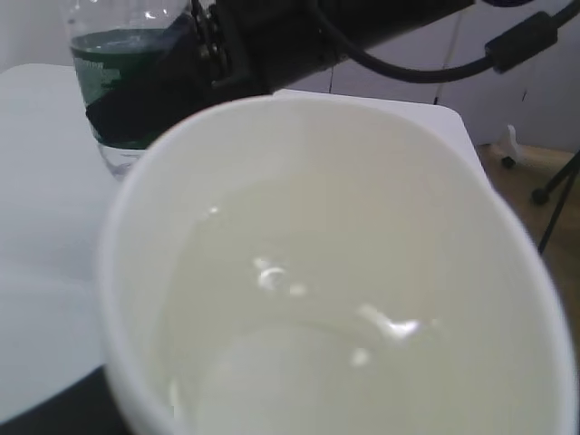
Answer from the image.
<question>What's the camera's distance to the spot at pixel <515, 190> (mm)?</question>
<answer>Roughly 1577 mm.</answer>
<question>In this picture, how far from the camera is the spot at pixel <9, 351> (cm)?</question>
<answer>Roughly 26.3 cm.</answer>
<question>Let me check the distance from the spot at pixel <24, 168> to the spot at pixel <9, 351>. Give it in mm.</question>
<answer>Roughly 216 mm.</answer>
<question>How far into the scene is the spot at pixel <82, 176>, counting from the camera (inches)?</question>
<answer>Roughly 16.4 in.</answer>
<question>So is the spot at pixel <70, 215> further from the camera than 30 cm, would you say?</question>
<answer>Yes.</answer>
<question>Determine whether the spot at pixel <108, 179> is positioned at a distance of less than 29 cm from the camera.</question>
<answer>No.</answer>
